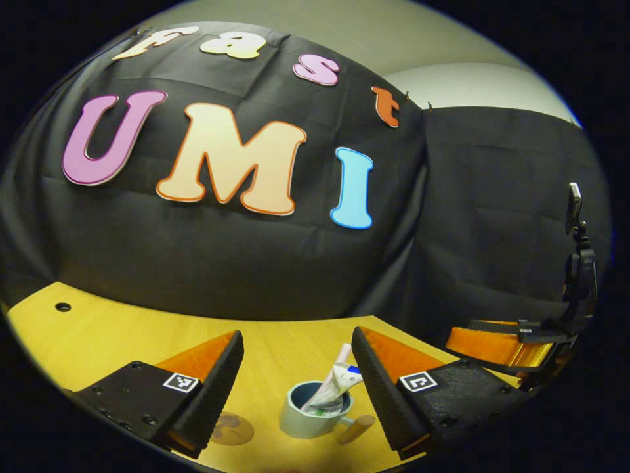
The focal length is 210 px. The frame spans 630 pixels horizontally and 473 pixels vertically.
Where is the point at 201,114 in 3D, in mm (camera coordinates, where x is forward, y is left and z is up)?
(391, 279, 356)

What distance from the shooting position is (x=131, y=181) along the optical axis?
332 millimetres

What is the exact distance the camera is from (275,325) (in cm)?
54.3

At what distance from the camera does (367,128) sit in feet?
2.217

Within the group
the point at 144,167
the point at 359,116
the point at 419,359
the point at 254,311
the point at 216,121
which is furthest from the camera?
the point at 359,116

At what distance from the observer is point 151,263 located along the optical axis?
0.391 meters

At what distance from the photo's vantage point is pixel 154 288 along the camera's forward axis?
40.1 centimetres

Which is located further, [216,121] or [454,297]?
[454,297]

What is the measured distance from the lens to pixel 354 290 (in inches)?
27.41

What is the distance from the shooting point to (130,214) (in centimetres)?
34.7

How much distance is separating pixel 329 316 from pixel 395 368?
0.633m

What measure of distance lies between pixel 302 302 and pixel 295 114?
0.652 m

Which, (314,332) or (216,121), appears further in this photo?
(314,332)

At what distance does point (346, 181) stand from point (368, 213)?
144 mm

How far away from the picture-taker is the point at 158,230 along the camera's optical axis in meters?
0.391

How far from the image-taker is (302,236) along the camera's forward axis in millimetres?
580

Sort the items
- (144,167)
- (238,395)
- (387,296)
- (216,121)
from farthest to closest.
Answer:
(387,296)
(216,121)
(144,167)
(238,395)

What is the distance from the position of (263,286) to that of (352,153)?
21.54 inches

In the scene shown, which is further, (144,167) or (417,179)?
(417,179)

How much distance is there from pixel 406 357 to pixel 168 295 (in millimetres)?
547

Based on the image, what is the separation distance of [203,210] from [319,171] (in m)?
0.351

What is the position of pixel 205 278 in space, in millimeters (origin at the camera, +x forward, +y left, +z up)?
(466, 273, -120)

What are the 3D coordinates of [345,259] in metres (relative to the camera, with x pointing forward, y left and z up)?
(0.654, -0.097, -0.083)
